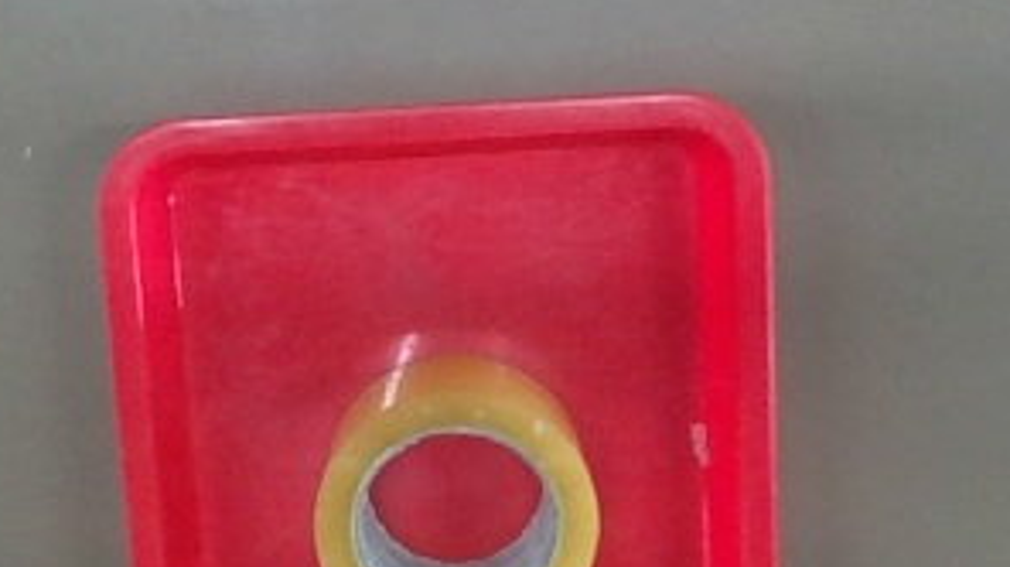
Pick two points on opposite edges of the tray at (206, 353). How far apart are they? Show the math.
Real size ≈ 27.2 cm
Edges: (126, 512), (777, 476)
Apparent size = sqrt((777 - 126)^2 + (512 - 476)^2) = 652 px
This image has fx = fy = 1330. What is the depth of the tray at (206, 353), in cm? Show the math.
Depth = focal length * real size / apparent size = 1330 * 27.2 / 652 = 55.5 cm
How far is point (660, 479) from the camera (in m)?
0.571
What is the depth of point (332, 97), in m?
0.549
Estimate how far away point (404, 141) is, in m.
0.532
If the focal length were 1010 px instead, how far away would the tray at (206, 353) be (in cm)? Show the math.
Depth = focal length * real size / apparent size = 1010 * 27.2 / 652 = 42.1 cm
